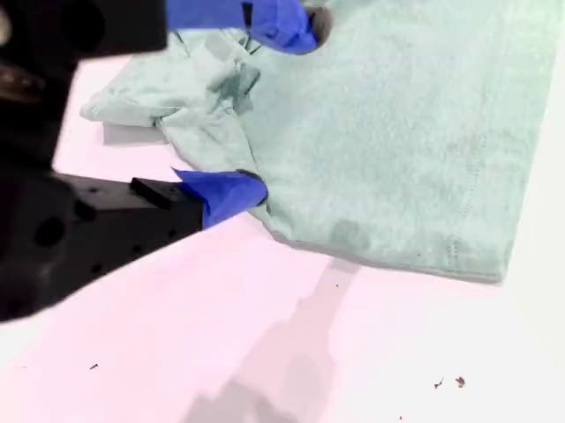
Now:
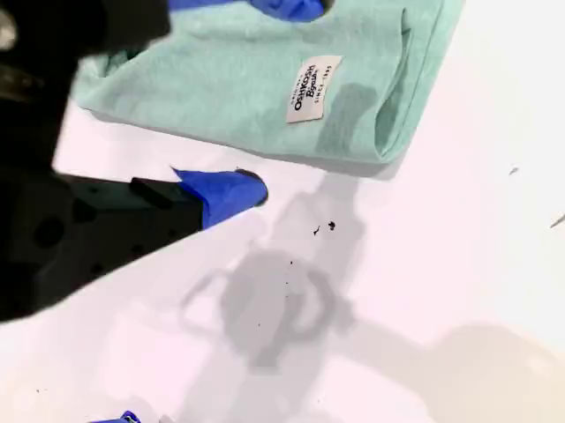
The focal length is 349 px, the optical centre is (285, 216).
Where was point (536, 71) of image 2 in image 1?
out of view
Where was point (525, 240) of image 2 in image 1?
out of view
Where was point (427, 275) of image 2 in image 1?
out of view
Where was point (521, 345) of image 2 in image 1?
out of view
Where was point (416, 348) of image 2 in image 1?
out of view
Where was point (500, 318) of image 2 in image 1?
out of view
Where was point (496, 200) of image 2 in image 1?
out of view
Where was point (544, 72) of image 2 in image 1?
out of view
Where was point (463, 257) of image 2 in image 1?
out of view
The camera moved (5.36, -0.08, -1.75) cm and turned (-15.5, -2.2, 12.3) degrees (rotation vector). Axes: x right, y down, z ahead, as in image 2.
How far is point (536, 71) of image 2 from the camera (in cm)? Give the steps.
In image 1: out of view, so can't triangulate
Estimated depth ≈ 9.6 cm
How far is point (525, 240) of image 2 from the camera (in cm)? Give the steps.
In image 1: out of view, so can't triangulate
Estimated depth ≈ 9.4 cm
